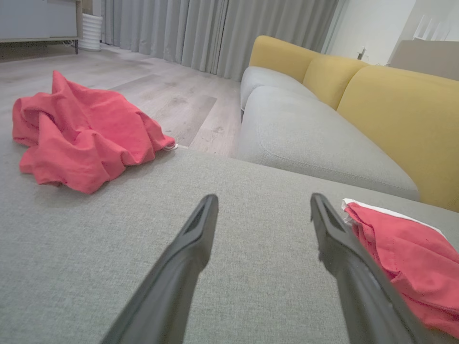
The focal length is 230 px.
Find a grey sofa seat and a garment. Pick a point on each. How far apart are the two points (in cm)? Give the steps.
Grey sofa seat: at (300, 139), depth ≈ 72.0 cm
Garment: at (89, 135), depth ≈ 27.0 cm
Gap in the image plane ≈ 32.6 cm
Depth gap = 72.0 − 27.0 = 45.0 cm
Straight-line distance = √(gap in the image plane² + depth gap²) = √(32.6² + 45.0²) = 55.6 cm
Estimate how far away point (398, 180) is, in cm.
71.6
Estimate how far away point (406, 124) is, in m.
0.94
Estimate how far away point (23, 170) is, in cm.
26.1
